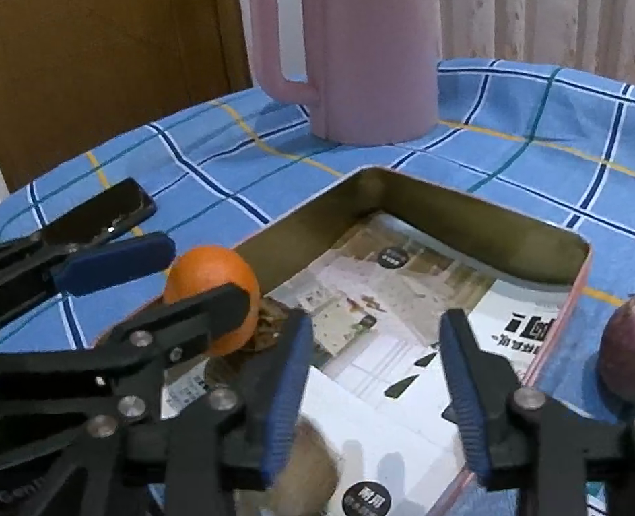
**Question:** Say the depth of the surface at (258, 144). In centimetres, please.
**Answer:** 41.6 cm

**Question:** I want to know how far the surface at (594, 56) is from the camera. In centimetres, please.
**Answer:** 98.0 cm

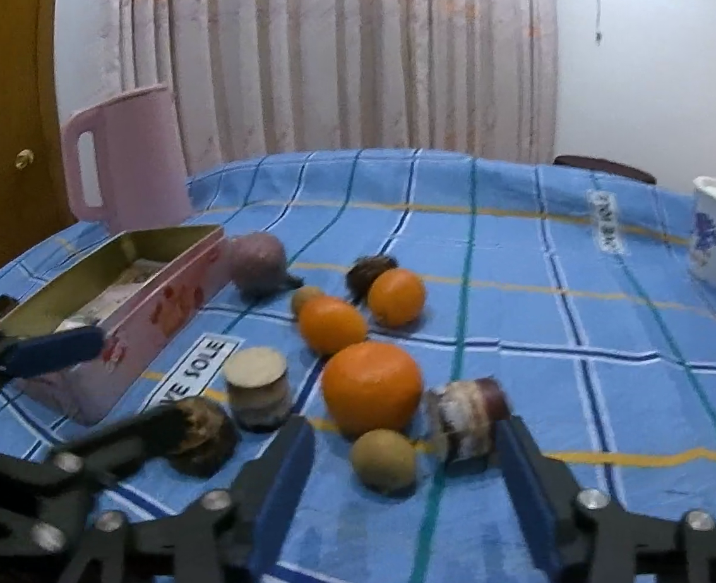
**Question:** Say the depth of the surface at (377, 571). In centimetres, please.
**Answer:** 11.2 cm

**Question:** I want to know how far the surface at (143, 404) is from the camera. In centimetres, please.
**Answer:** 20.1 cm

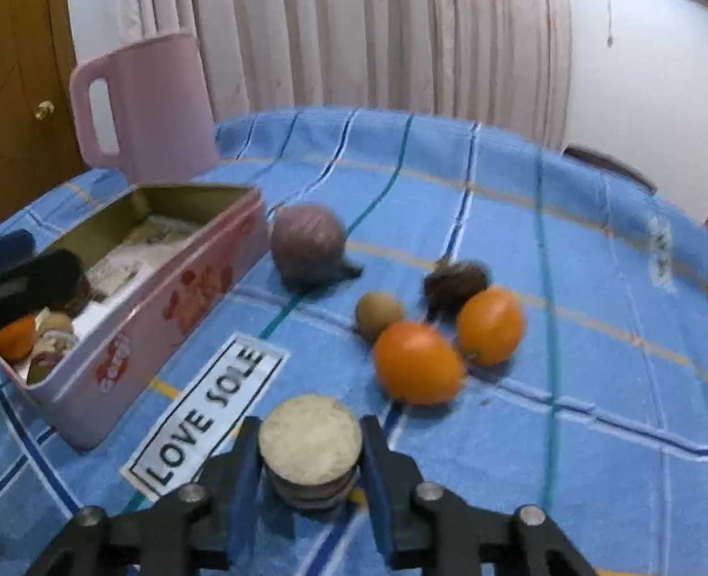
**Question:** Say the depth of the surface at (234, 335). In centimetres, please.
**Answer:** 18.2 cm

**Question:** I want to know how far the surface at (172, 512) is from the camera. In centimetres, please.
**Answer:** 5.8 cm

